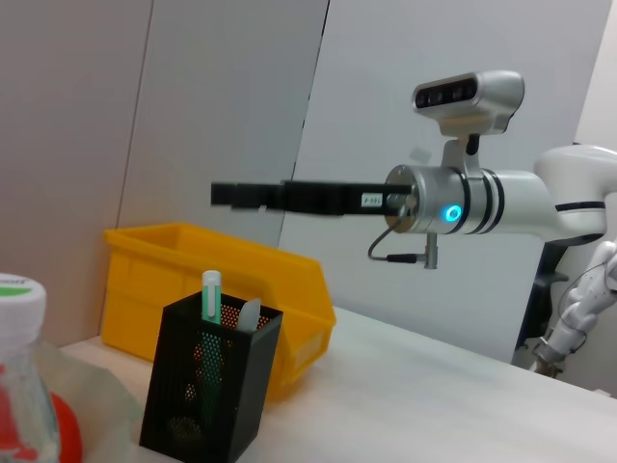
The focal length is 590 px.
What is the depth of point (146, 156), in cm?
62.8
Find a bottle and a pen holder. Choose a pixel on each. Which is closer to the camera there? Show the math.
Bottle: pixel (29, 426), depth ~ 20.6 cm
Pen holder: pixel (210, 370), depth ~ 42.5 cm
Depths: 20.6 < 42.5
Closer to the camera: bottle
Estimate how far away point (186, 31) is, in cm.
63.6
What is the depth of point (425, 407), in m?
0.633
